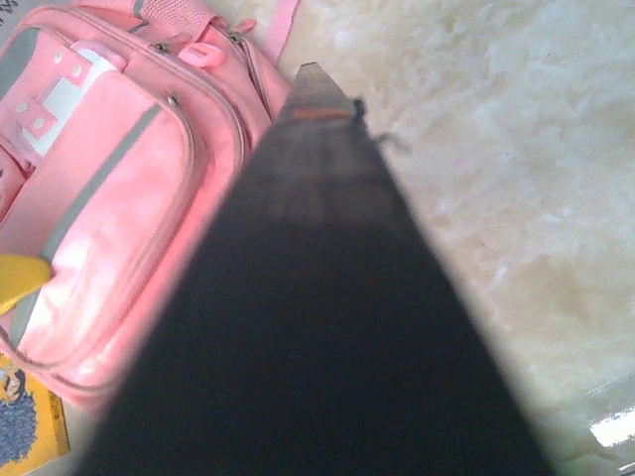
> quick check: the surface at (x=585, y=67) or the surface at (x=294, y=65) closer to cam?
the surface at (x=585, y=67)
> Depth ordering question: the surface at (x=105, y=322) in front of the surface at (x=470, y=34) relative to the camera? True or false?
true
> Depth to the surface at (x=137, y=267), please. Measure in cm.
25.1 centimetres
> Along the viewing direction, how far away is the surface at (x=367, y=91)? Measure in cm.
33.2 centimetres
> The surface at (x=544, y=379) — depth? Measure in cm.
25.4 centimetres
